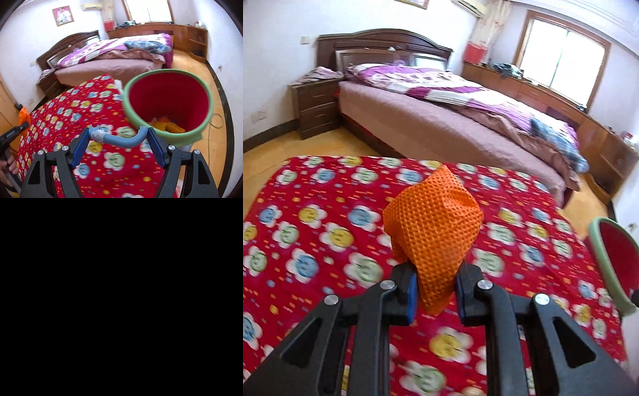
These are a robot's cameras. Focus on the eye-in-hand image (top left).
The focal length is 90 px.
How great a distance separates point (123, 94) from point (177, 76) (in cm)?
20.0

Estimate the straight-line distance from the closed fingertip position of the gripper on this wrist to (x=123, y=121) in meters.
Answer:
0.071

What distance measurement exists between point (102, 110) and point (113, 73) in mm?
575

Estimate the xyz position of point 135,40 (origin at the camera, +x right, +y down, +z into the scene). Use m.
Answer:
(0.148, -0.598, 0.737)

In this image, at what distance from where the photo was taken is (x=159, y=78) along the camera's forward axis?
297 millimetres

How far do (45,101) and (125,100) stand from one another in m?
2.306

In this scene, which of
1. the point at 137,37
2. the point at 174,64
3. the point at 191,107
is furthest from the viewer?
the point at 137,37

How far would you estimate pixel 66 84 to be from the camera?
150.2 cm

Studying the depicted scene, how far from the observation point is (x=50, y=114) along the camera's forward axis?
318 millimetres

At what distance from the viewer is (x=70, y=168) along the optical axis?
5.1cm

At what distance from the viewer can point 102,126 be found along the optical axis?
210 mm

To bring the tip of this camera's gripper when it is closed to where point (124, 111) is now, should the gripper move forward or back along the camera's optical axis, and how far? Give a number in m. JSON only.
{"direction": "forward", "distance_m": 0.077}

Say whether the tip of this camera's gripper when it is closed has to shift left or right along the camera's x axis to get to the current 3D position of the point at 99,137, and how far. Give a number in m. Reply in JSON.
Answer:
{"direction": "left", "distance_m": 0.024}

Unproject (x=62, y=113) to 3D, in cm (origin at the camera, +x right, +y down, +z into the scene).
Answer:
(-20.8, 3.2, 29.7)

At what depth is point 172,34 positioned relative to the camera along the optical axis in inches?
70.34

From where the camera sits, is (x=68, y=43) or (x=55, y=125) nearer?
(x=55, y=125)

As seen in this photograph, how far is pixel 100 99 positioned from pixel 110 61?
2.269 feet

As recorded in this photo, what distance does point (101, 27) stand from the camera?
2.460 m

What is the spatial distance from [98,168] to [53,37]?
2653 mm

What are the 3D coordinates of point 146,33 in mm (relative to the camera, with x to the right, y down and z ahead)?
(808, -2150, 2202)

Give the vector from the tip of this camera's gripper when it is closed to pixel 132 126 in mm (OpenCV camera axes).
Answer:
(27, 9, 58)

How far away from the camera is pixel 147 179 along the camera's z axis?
0.354 ft

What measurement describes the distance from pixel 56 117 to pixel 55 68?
1.880 meters

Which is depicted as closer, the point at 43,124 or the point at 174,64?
the point at 43,124

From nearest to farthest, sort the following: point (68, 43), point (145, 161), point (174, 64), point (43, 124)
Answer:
point (145, 161) < point (43, 124) < point (174, 64) < point (68, 43)

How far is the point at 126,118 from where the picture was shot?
204 millimetres

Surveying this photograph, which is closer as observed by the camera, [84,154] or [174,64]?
[84,154]
